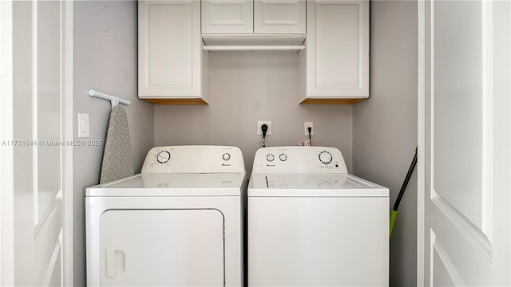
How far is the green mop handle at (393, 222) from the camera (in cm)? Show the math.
Endpoints: (396, 210), (389, 237)
True span ≈ 14.2 cm
Span in the image = sqrt((396 - 389)^2 + (237 - 210)^2) = 28 px
Focal length ≈ 260 px
Depth = focal length * true span / span in the image = 260 * 14.2 / 28 = 131.9 cm
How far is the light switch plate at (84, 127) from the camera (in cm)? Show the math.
Endpoints: (83, 113), (83, 137)
True span ≈ 10.9 cm
Span in the image = 137 - 113 = 24 px
Depth = focal length * true span / span in the image = 260 * 10.9 / 24 = 118.1 cm
